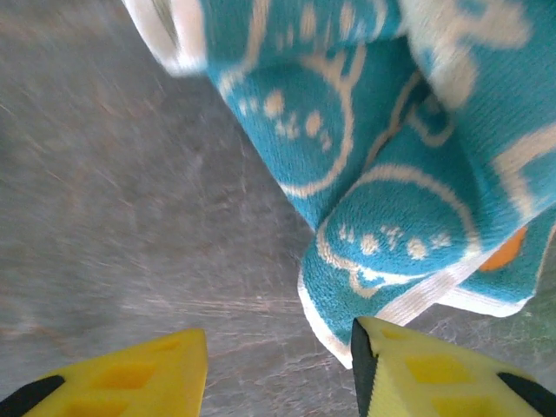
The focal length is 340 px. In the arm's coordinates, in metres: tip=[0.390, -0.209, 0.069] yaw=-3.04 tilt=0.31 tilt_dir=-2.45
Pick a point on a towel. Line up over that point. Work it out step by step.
Towel: at (398, 117)
Where the gripper would land: (247, 261)
Gap right in the image ≈ 0.056 m
Gap up in the image ≈ 0.057 m
Image right, in the arm's axes = (cos(yaw), sin(yaw)) = (cos(-3.04), sin(-3.04)) = (-0.995, -0.101)
Image up, in the arm's axes = (-sin(yaw), cos(yaw)) = (0.101, -0.995)
Move = gap right × image right + gap up × image up = 0.056 × (-0.995, -0.101) + 0.057 × (0.101, -0.995) = (-0.050, -0.062) m
New position = tip + move = (0.390, -0.209) + (-0.050, -0.062) = (0.340, -0.271) m
Length of the move = √((-0.050)² + (-0.062)²) = 0.080 m
Lined up before the move (within 0.02 m)? 0.080 ≥ 0.02, so no
